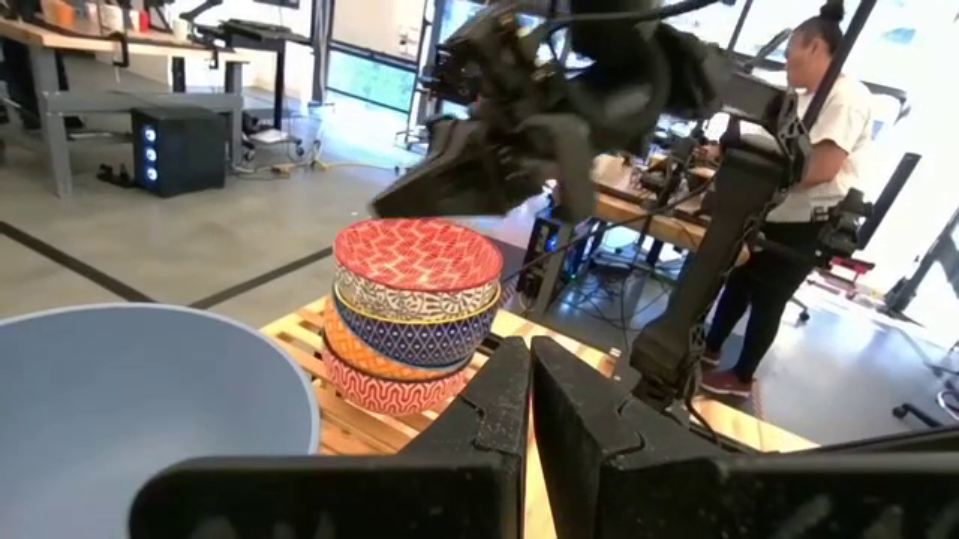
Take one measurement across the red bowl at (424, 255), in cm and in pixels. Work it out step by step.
Physical span ~ 12.2 cm
Opposite edges: (334, 255), (501, 255)
Span in pixels = 501 - 334 = 167 px
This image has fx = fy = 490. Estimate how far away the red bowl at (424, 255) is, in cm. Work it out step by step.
Depth = focal length * physical span / span in pixels = 490 * 12.2 / 167 = 35.8 cm
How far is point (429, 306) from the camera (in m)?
0.298
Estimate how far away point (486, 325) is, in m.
0.349
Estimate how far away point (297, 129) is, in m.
4.237
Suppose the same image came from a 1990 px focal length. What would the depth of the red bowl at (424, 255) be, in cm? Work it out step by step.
Depth = focal length * physical span / span in pixels = 1990 * 12.2 / 167 = 145.4 cm
